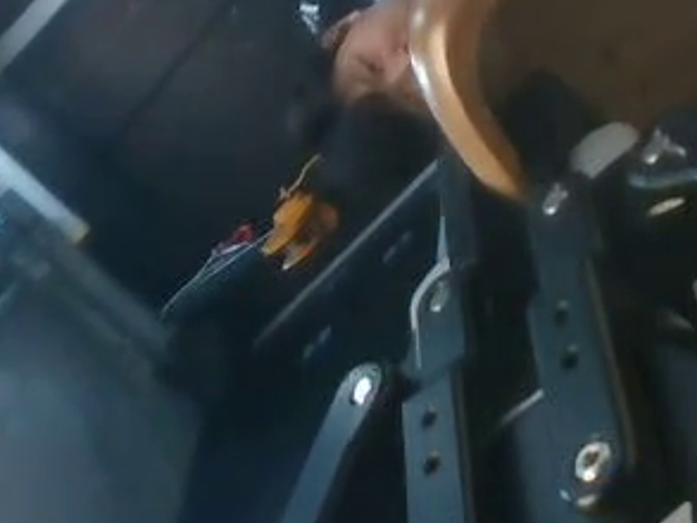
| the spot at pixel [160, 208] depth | 16.3 ft |
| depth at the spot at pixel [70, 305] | 15.6 ft |
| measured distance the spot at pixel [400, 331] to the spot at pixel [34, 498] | 3.6 ft |
